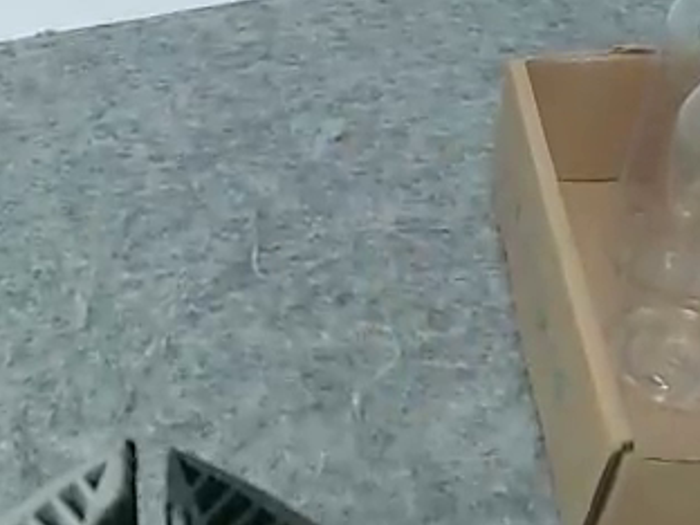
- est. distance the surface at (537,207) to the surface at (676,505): 0.085 meters
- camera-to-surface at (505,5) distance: 0.405 meters
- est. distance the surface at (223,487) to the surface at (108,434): 0.141 meters
